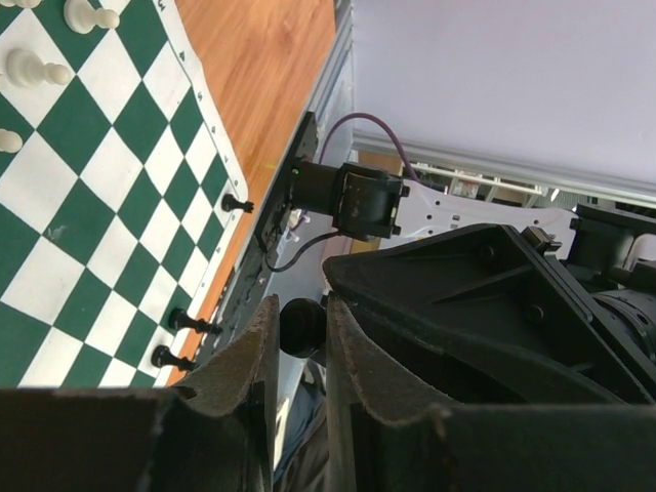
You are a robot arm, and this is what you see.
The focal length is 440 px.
Determine the distance from the surface at [60, 199] to the surface at [381, 163].
74.7 cm

Tell which is farther away: the surface at [421, 268] or the surface at [60, 199].
the surface at [60, 199]

How far does the camera sit from the surface at [178, 177]?
32.8 cm

i need the depth for the surface at [485, 69]
71.7 cm

Compute the depth of the surface at [458, 89] in camera coordinates.
76.6 cm

Is the surface at [73, 288] further away from the camera than the surface at [381, 163]?
nope

Calculate the distance from the surface at [458, 89] to the surface at [178, 177].
59.1 cm

distance from the surface at [73, 288] to the surface at [421, 268]?
19.9 cm

